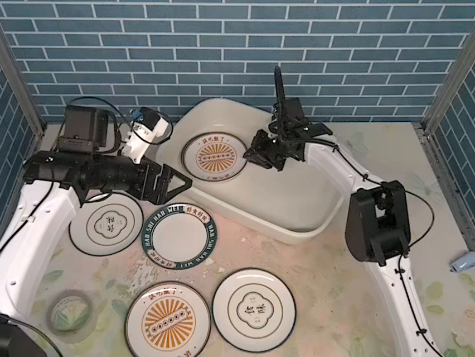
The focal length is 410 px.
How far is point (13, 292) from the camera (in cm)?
43.4
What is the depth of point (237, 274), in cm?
91.4
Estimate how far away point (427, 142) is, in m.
1.249
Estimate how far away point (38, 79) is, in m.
1.138
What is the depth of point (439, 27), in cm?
102.5
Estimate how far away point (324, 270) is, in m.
0.945
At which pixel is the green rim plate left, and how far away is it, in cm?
(177, 236), 99.5 cm
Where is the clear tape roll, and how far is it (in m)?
(71, 315), 0.877 m
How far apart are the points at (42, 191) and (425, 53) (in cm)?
100.9
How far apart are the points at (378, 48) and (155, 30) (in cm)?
57.8
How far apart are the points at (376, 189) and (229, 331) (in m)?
0.419
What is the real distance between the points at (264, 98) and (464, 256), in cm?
63.9
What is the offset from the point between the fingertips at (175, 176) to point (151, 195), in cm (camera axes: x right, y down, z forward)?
-3.2, 2.8, -8.5
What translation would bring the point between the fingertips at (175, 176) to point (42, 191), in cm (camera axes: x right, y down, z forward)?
-14.2, 0.9, -24.9
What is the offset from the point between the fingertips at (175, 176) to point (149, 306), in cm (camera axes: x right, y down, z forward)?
-6.8, 28.2, 11.2
